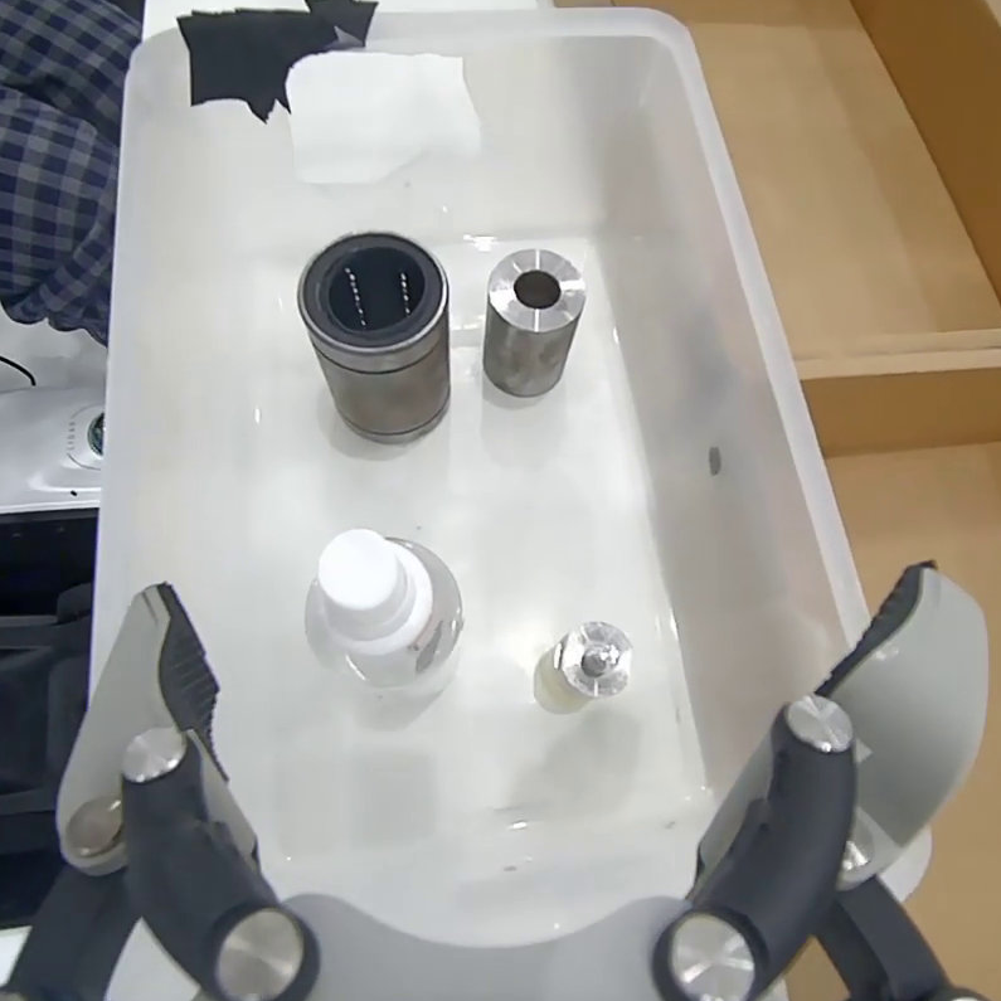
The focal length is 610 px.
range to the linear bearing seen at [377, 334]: 20.1 cm
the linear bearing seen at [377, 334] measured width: 4.6 cm
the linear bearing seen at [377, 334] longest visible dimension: 8.0 cm
